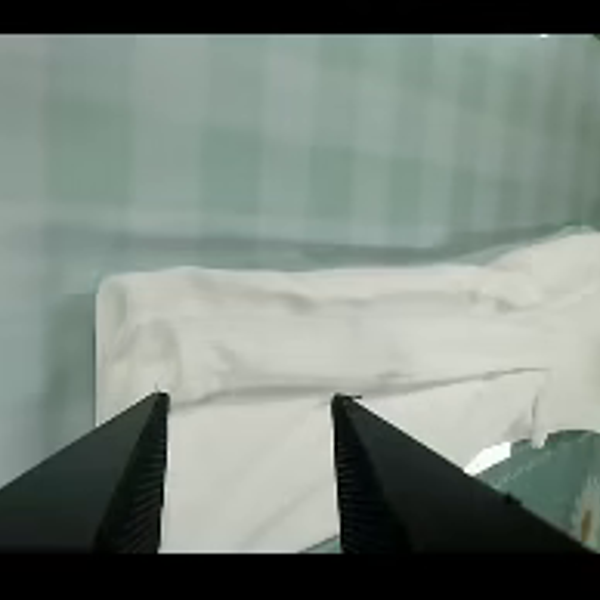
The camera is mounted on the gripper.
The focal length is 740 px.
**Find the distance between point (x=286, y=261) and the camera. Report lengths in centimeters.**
Roughly 37.4 cm

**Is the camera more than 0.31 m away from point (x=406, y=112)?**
Yes

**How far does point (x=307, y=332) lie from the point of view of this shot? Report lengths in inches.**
Roughly 14.4 in

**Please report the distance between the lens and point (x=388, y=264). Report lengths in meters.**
Roughly 0.451 m

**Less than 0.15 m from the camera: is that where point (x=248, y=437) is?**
No

